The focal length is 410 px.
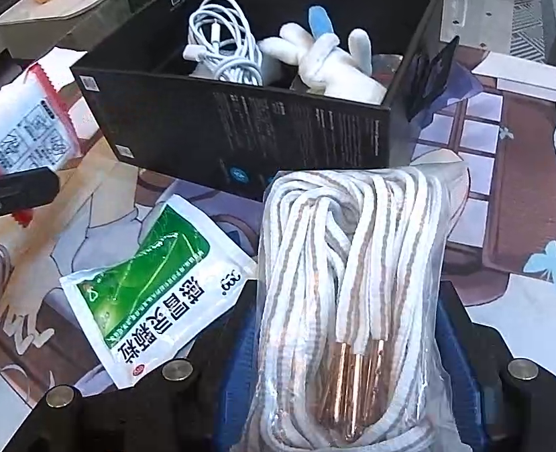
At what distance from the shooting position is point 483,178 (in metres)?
0.195

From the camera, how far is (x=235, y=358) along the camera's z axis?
89mm

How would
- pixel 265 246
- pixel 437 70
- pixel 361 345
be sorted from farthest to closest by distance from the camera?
pixel 437 70 > pixel 265 246 > pixel 361 345

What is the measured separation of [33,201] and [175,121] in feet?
0.281

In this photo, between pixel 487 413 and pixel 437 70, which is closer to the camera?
pixel 487 413

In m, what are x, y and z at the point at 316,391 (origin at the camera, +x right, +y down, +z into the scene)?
(0.009, 0.043, 0.100)

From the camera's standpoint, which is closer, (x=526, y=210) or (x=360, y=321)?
(x=360, y=321)

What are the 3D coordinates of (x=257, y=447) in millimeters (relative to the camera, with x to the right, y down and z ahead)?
(-7, 58, 98)

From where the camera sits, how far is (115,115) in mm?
212

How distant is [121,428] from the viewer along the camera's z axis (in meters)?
0.073

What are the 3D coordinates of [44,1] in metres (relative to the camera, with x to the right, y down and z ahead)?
(-0.689, -0.594, 0.894)

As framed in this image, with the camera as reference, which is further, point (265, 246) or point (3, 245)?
point (3, 245)

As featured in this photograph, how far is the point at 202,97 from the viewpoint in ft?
0.540

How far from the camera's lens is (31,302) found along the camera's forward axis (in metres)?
0.203

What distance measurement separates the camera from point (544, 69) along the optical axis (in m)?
0.240

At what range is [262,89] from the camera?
0.146m

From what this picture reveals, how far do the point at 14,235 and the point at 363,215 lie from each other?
9.26 inches

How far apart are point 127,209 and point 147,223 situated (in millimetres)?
20

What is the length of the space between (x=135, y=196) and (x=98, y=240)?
3.4 centimetres

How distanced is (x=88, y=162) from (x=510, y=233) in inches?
10.28

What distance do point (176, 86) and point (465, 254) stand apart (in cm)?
14.9

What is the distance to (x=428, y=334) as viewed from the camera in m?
0.094

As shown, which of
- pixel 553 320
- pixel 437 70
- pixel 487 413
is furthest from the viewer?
pixel 437 70
